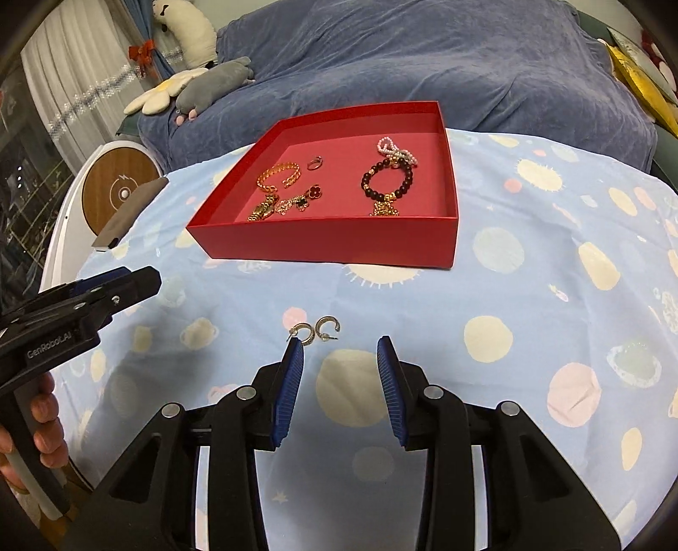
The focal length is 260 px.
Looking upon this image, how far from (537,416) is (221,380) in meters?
0.22

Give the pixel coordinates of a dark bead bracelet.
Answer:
(387, 181)

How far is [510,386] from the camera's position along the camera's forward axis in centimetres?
12.4

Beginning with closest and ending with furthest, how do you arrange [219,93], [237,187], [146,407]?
[146,407] < [237,187] < [219,93]

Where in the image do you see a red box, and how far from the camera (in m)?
[331, 242], 0.191 m

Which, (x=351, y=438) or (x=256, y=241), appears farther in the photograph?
(x=256, y=241)

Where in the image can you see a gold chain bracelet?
(278, 176)

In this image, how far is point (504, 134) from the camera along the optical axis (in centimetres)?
29.0

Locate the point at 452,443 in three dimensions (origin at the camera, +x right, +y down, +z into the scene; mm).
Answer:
(30, 44, 54)

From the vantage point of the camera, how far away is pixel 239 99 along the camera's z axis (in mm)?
807

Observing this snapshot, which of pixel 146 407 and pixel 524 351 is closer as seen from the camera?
pixel 524 351

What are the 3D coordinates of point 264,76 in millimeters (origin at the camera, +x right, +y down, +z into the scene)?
(-379, -1004, 998)

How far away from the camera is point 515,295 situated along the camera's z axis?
0.16m

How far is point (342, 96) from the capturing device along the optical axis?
0.66 m

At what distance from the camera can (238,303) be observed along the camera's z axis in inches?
8.35

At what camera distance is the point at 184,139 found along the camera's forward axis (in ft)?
2.94

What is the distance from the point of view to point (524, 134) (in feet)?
1.76

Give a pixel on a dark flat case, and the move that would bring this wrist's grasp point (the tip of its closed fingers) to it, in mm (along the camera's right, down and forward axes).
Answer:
[127,216], offset (-443, -158, 273)

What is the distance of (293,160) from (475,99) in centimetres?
59.9

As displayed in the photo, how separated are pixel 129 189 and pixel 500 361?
1.34 meters

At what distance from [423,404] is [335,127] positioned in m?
0.37
